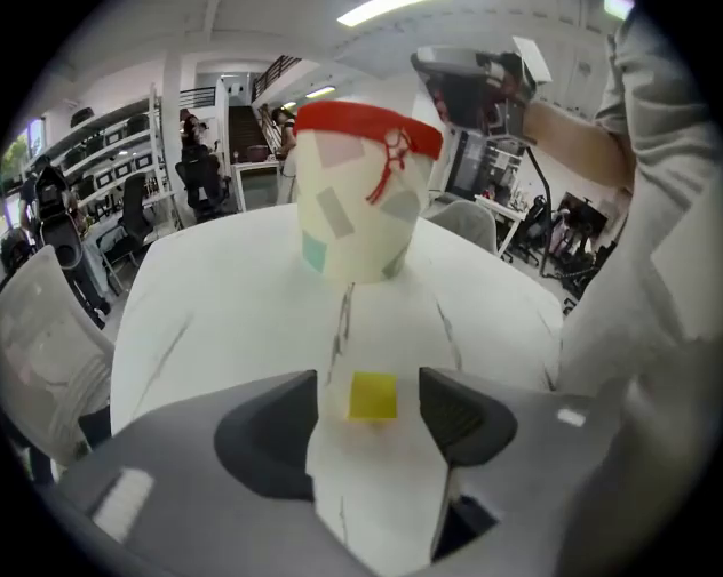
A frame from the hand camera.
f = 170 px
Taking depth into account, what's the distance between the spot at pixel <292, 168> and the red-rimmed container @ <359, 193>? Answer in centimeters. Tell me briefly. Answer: Just about 255 cm.
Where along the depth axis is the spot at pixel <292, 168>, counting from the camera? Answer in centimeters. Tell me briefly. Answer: Estimated at 196 cm.
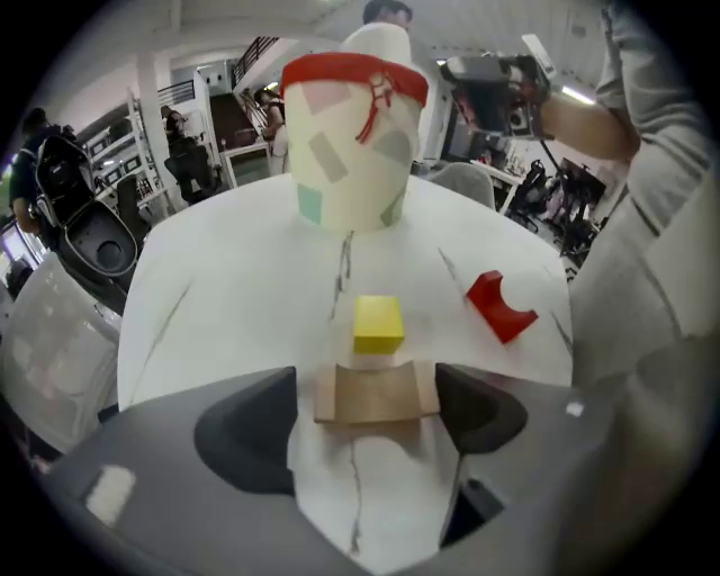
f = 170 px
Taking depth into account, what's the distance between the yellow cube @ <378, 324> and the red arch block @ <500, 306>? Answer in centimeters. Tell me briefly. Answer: Just about 13 cm.
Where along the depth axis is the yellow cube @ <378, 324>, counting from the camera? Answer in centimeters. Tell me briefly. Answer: Estimated at 10 cm.
